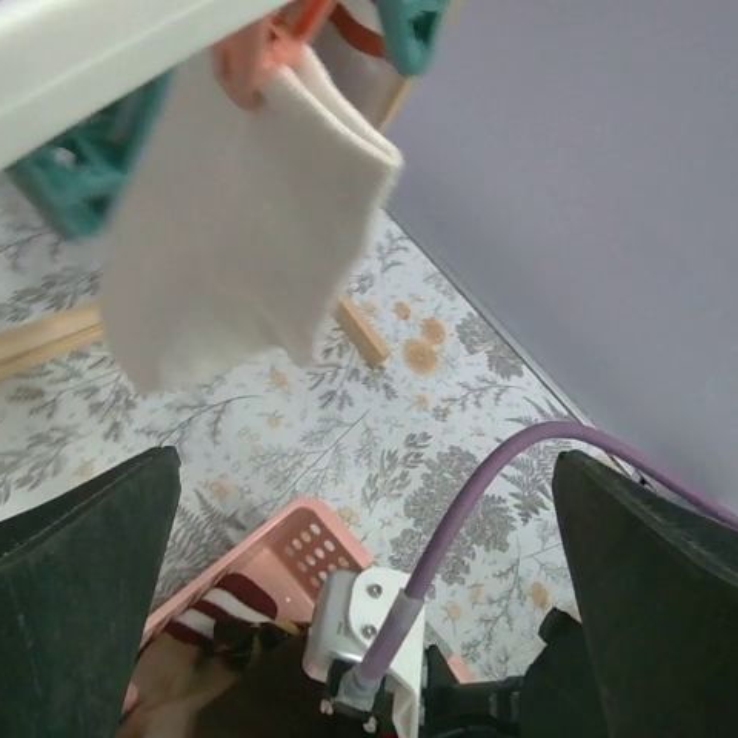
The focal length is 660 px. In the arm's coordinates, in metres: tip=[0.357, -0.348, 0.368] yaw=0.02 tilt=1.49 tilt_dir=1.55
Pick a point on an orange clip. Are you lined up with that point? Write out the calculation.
Orange clip: at (252, 62)
Where the gripper would land if it went straight down: (122, 693)
Gap right in the image ≈ -0.045 m (measured in the arm's xy plane; from this camera angle, the point appears right of the landing spot)
Gap up in the image ≈ 0.083 m
Image right, in the arm's axes = (cos(yaw), sin(yaw)) = (cos(0.02), sin(0.02)) = (1.000, 0.020)
Image up, in the arm's axes = (-sin(yaw), cos(yaw)) = (-0.020, 1.000)
Move = gap right · image right + gap up · image up = -0.045 · (1.000, 0.020) + 0.083 · (-0.020, 1.000) = (-0.047, 0.082) m
Target = tip + move = (0.357, -0.348) + (-0.047, 0.082) = (0.310, -0.266) m
Length of the move = √((-0.047)² + 0.082²) = 0.095 m
Lined up (within 0.02 m)? 0.095 ≥ 0.02, so no
